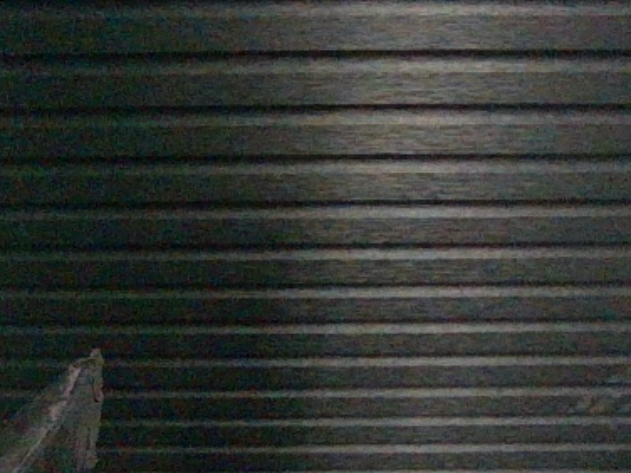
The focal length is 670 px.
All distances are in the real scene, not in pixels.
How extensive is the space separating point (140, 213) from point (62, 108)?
5.5cm

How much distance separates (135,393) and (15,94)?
0.534ft

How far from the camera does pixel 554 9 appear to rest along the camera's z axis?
0.255 metres

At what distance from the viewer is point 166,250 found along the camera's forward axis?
1.008 ft

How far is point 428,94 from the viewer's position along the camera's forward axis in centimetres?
27.0

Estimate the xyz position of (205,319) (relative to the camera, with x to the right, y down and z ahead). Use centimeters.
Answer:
(-5.3, 4.0, 32.7)

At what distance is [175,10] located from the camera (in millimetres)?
252

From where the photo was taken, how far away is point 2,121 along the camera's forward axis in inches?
10.77

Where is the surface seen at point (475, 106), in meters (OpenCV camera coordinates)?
(0.066, -0.054, 0.276)

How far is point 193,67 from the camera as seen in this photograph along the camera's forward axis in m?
0.263

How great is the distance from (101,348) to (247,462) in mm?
109

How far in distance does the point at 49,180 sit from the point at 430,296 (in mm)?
180

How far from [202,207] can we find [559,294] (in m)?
0.173

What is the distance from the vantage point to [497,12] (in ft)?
0.834

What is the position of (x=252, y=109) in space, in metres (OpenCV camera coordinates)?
(-0.026, -0.052, 0.275)

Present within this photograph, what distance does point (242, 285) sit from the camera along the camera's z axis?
1.043ft

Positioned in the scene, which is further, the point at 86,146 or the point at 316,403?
the point at 316,403

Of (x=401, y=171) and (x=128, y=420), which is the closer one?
(x=401, y=171)

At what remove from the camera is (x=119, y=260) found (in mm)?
308

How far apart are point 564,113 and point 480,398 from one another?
0.516 feet
